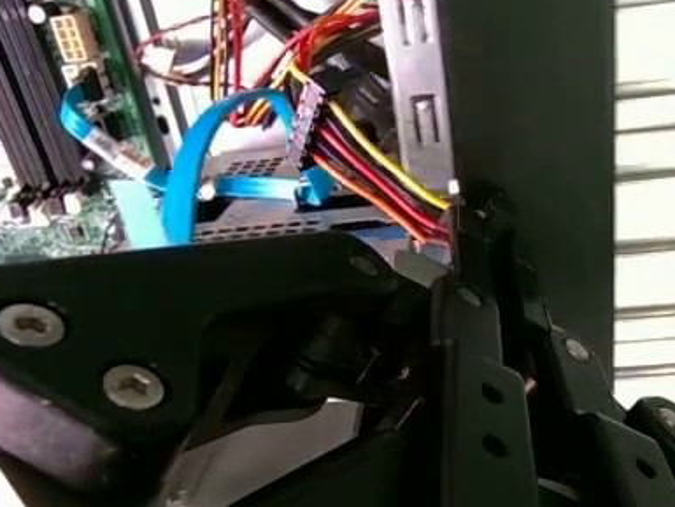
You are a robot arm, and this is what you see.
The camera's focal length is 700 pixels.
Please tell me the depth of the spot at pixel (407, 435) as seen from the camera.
9.0 cm
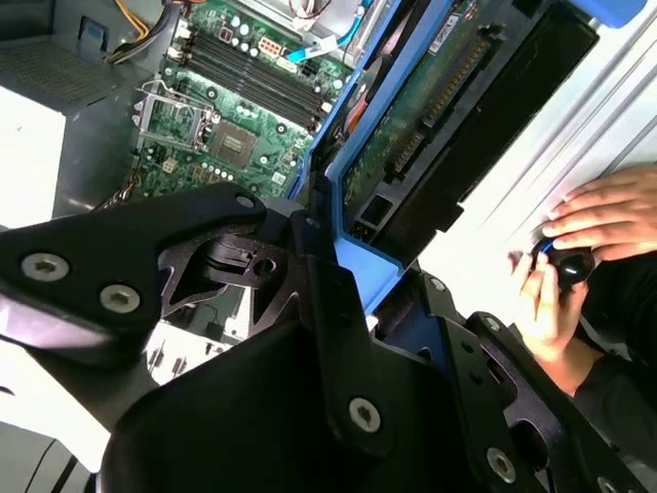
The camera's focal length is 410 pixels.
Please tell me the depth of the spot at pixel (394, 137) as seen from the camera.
12.6 cm
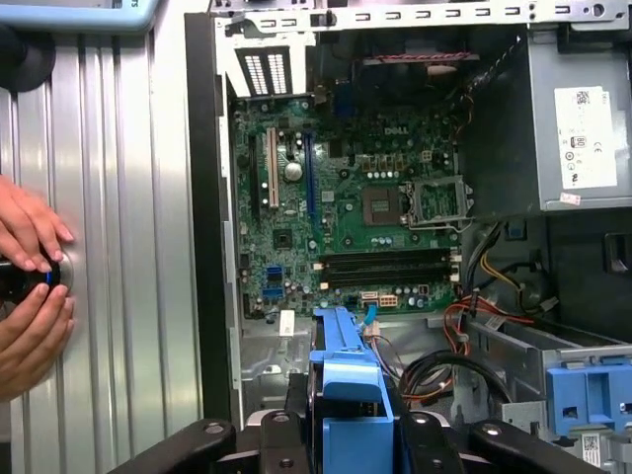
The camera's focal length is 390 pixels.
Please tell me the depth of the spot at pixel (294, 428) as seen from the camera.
10.2 cm
